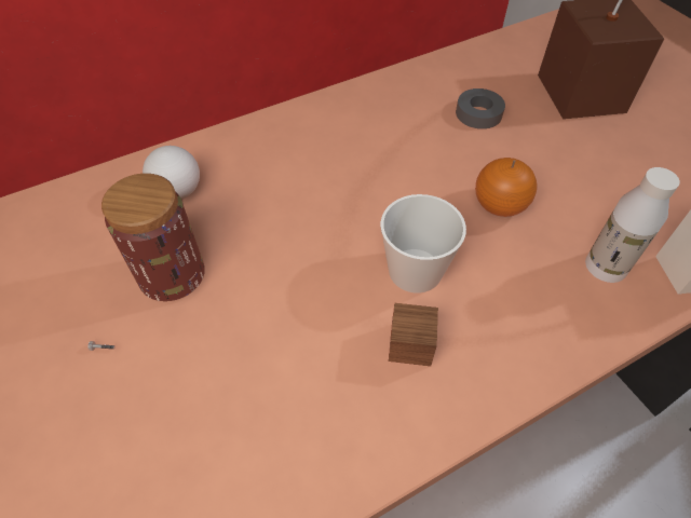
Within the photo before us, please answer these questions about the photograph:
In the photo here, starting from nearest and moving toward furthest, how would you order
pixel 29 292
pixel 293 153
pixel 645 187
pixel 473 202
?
pixel 645 187 → pixel 29 292 → pixel 473 202 → pixel 293 153

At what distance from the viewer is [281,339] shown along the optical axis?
577mm

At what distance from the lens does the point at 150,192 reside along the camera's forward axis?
1.719 feet

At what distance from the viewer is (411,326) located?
1.761ft

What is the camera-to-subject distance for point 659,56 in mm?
878

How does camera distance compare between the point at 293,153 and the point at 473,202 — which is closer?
the point at 473,202

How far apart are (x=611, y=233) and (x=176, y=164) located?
0.487m

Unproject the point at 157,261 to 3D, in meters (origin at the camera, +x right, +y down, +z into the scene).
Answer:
(-0.185, 0.003, 0.543)

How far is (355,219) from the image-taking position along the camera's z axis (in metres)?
0.675

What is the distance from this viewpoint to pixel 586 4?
0.744 m

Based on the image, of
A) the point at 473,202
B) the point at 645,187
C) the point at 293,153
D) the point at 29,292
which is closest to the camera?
the point at 645,187

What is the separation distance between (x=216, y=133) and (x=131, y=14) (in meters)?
0.328

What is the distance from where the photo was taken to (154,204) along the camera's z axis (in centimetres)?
51.5

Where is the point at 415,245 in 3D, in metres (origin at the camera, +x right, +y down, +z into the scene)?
(0.080, -0.016, 0.639)

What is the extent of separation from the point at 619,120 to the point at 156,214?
64.7 cm

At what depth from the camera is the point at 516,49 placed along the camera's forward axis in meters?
0.891

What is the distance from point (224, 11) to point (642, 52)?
689 millimetres

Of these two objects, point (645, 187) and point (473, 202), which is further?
point (473, 202)

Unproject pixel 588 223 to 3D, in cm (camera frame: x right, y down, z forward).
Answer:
(29.5, -4.3, 67.1)

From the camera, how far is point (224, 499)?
0.484 metres

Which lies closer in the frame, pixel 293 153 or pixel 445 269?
pixel 445 269

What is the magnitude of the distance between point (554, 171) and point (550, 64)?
186mm

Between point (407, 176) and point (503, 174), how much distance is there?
13.3cm
